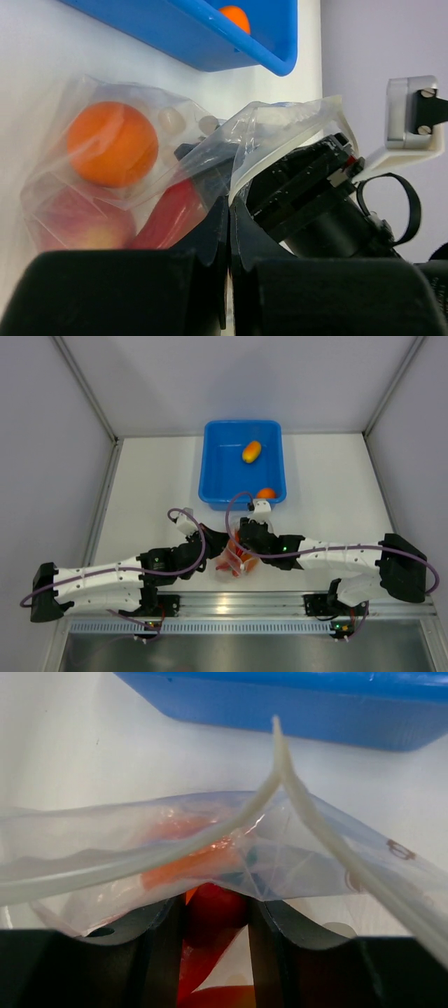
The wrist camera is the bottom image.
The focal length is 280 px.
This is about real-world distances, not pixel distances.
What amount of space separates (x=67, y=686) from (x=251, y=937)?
355 millimetres

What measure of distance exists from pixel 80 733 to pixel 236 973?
0.300m

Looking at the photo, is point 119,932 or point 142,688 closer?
point 119,932

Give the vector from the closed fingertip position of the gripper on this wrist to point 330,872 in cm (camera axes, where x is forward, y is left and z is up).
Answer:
(6.7, -8.8, -0.4)

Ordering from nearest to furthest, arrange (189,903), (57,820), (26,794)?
(189,903), (57,820), (26,794)

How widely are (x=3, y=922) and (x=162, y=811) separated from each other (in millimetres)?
195

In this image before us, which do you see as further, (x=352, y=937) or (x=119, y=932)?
(x=352, y=937)

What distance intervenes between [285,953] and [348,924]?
180 millimetres

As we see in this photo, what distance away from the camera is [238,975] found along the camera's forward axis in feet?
0.769

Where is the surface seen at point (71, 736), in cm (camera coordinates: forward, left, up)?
(30.7, 17.2, 12.0)

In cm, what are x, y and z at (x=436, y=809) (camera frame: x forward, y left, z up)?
(21.4, -16.8, 2.6)

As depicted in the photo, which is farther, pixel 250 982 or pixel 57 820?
pixel 57 820

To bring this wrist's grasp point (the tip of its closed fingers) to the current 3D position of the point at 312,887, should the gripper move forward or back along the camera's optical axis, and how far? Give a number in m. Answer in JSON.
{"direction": "forward", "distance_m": 0.067}

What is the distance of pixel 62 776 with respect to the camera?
0.303m

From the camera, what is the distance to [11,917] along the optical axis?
0.268m

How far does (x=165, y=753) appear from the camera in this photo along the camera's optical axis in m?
0.277

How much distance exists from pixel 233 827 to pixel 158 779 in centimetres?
10.4

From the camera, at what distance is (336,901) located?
0.222 metres

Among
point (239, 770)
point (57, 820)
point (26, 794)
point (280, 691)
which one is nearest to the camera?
point (280, 691)

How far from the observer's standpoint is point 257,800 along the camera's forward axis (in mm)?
234

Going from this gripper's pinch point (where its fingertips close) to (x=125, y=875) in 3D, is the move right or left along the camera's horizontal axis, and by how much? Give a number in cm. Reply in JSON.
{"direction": "left", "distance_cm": 6.7}

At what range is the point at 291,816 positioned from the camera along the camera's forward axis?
230 millimetres

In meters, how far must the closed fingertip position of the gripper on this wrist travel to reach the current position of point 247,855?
0.068

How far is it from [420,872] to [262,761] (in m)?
0.158

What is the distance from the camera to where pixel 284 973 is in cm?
6.5

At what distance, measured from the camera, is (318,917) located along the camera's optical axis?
225 mm

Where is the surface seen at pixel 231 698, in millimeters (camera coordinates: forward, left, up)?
(190, -5, 100)
